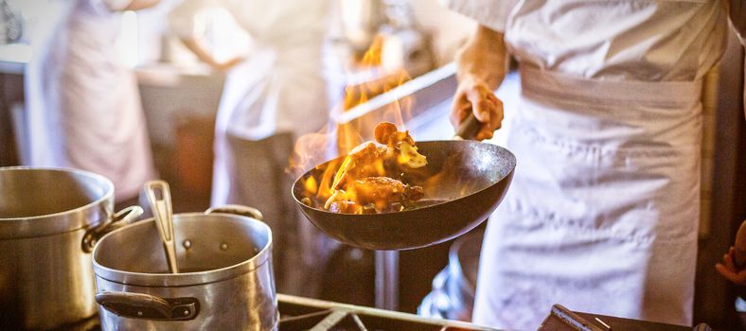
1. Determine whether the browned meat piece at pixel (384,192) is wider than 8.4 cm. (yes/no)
no
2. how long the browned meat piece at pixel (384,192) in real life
9 cm
